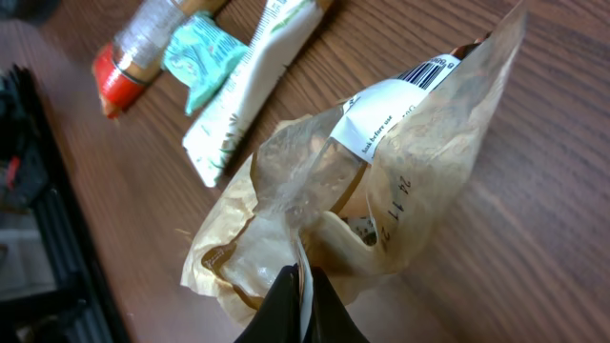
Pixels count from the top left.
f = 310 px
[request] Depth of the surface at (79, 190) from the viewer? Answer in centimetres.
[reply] 41.3 centimetres
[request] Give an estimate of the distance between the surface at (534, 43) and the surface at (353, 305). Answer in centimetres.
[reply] 23.1 centimetres
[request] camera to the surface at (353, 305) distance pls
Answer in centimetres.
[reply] 24.0 centimetres
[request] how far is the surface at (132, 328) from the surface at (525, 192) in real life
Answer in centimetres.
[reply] 39.2 centimetres
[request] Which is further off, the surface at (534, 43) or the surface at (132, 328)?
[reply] The surface at (132, 328)
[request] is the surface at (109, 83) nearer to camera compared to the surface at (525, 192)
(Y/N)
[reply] N
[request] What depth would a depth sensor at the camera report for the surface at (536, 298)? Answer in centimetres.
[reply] 19.3 centimetres
